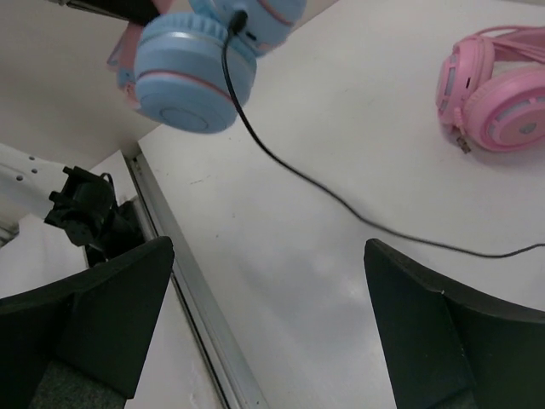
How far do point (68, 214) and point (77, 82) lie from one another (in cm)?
35.3

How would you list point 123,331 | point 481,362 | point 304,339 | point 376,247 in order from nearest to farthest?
point 481,362 < point 123,331 < point 376,247 < point 304,339

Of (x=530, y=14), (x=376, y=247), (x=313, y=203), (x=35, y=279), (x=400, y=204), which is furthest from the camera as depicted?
(x=35, y=279)

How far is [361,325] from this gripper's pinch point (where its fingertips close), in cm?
24.9

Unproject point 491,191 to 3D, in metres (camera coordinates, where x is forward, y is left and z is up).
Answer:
(0.388, -0.248, 0.013)

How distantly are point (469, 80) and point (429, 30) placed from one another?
0.996ft

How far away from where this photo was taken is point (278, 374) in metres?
0.354

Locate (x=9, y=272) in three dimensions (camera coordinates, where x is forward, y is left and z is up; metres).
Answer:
(0.642, 0.525, -0.136)

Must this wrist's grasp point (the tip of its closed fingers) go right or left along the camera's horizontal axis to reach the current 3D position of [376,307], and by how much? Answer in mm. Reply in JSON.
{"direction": "right", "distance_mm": 44}

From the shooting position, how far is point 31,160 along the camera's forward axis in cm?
42.6

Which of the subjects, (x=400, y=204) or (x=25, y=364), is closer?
(x=25, y=364)

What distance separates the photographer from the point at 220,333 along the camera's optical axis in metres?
0.407

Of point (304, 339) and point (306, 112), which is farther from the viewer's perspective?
point (306, 112)

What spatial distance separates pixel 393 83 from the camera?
1.856 feet

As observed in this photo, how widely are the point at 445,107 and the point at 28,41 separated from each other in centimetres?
69.4

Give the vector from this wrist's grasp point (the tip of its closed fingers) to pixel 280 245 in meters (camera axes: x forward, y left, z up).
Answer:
(0.301, -0.006, -0.040)

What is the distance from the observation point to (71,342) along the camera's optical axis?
78 millimetres

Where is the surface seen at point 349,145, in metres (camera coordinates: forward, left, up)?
(0.517, -0.107, 0.088)

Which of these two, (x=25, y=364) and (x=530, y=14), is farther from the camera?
(x=530, y=14)

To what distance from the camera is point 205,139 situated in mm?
671

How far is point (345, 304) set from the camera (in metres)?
0.372

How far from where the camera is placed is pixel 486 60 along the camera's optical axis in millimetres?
377

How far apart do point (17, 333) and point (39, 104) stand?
2.453 ft

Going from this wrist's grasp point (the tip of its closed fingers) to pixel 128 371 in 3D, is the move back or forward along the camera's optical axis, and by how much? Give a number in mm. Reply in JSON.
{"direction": "back", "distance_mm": 42}

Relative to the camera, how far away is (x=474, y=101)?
14.73 inches

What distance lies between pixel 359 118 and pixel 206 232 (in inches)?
12.07

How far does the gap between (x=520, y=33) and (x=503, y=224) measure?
0.275 meters
